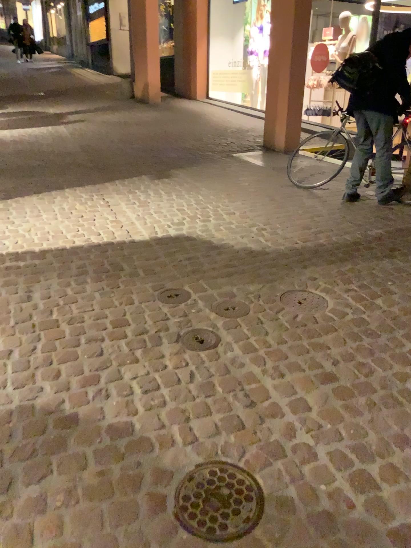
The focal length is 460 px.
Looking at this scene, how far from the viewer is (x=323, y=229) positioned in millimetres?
3689

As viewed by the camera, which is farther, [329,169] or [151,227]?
[329,169]

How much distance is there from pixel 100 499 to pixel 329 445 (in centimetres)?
83

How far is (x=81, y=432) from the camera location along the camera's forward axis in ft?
5.52

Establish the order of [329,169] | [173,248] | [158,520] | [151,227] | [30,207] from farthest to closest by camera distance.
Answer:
[329,169]
[30,207]
[151,227]
[173,248]
[158,520]

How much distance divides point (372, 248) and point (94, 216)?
222 cm

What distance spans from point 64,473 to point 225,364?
84 cm

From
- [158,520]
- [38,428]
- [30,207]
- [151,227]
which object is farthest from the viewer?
[30,207]

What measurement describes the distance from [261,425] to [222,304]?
0.94 m

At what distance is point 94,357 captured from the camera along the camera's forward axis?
210cm

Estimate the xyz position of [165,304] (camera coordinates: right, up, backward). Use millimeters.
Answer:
(-225, -203, -2572)

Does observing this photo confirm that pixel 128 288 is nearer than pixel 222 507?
No

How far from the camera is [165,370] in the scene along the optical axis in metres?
2.04

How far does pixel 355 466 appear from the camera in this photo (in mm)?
1595

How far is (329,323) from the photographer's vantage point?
243cm

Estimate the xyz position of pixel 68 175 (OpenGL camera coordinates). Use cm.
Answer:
(-142, 97, -477)

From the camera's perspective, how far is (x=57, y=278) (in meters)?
2.79

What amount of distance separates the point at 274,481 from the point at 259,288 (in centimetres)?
137

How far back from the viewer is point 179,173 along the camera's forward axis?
496cm

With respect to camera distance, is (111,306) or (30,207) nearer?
(111,306)

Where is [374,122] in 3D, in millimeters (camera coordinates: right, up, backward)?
(1463, 1257, -3920)

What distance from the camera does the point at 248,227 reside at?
3691mm

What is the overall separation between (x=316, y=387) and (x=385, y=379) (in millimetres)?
323
